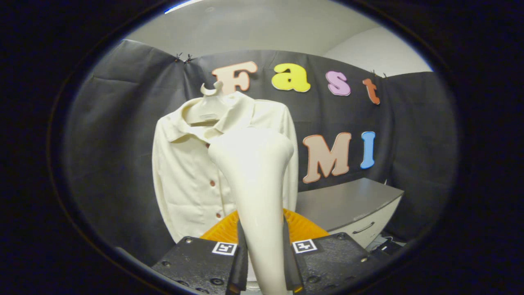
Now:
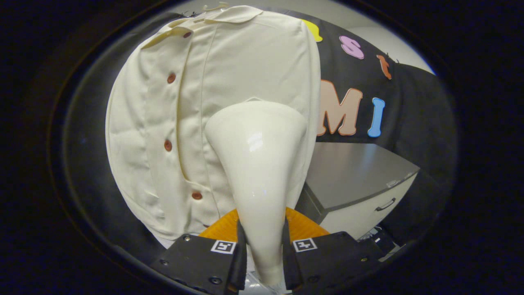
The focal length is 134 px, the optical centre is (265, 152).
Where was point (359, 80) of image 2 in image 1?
[347, 120]
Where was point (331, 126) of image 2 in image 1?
[325, 171]
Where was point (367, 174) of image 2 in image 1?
[342, 215]
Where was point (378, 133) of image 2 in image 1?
[371, 163]
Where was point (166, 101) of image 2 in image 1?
[213, 196]
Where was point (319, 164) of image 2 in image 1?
[307, 212]
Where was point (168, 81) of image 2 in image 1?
[210, 185]
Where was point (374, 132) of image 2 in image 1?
[367, 163]
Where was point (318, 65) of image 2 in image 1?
[296, 161]
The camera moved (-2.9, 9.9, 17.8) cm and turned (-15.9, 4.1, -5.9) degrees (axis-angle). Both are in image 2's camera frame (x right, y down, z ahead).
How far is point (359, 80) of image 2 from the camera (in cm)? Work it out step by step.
Match in image 1: (347, 120)
Lens distortion: too large to triangulate
Estimated depth ≈ 50.0 cm
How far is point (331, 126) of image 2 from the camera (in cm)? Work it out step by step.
Match in image 1: (325, 171)
Lens distortion: too large to triangulate
Estimated depth ≈ 59.8 cm
